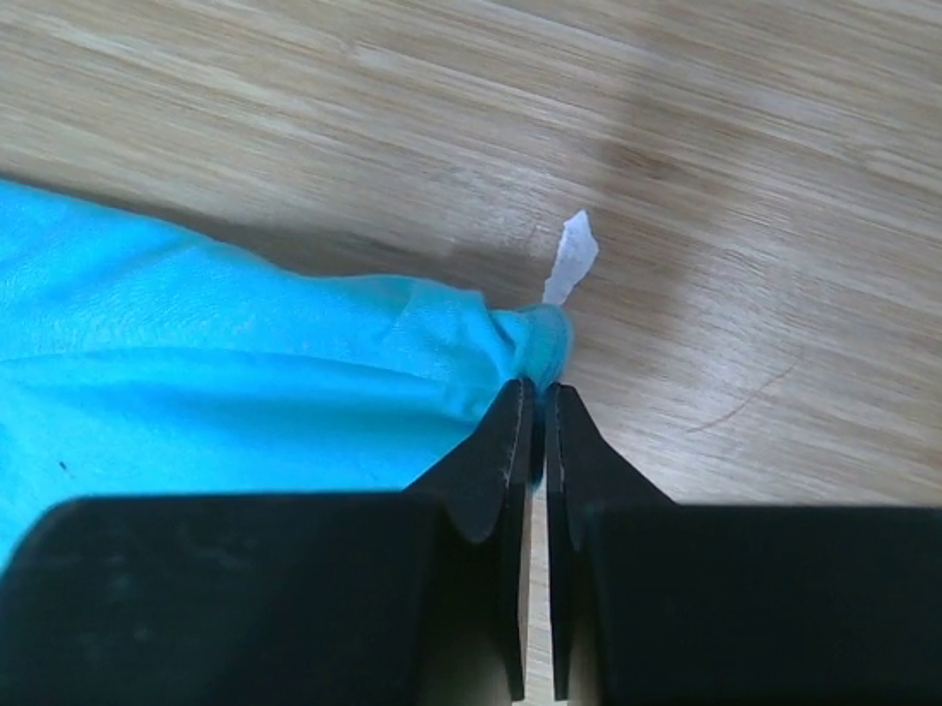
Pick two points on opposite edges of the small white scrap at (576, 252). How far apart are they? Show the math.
Real span ≈ 2.4 cm
Endpoints: (560, 304), (587, 219)
Span in pixels = sqrt((587 - 560)^2 + (304 - 219)^2) = 89 px
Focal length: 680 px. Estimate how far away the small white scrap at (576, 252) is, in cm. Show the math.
Depth = focal length * real span / span in pixels = 680 * 2.4 / 89 = 18.3 cm
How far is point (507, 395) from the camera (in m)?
0.132
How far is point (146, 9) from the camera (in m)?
0.170
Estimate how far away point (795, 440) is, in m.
0.182
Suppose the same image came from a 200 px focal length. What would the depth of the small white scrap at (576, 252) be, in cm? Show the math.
Depth = focal length * real span / span in pixels = 200 * 2.4 / 89 = 5.4 cm
